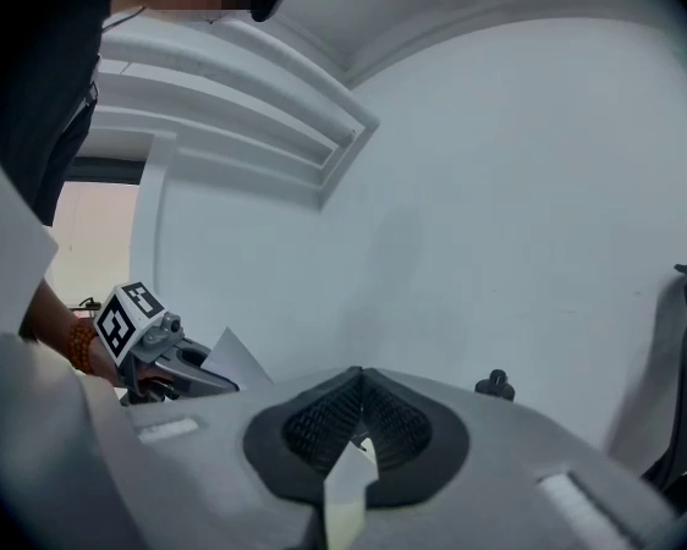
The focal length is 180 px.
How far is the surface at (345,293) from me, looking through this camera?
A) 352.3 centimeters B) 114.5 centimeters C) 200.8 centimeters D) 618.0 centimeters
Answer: B
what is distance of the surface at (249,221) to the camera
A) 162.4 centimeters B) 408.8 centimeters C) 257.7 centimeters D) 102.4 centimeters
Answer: D
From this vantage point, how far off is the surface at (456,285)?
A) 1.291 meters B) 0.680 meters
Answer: B
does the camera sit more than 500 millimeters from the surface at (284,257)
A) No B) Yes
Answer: B
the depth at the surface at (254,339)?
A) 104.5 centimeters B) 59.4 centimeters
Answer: A
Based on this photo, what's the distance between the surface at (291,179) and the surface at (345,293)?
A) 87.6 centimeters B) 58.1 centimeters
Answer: A
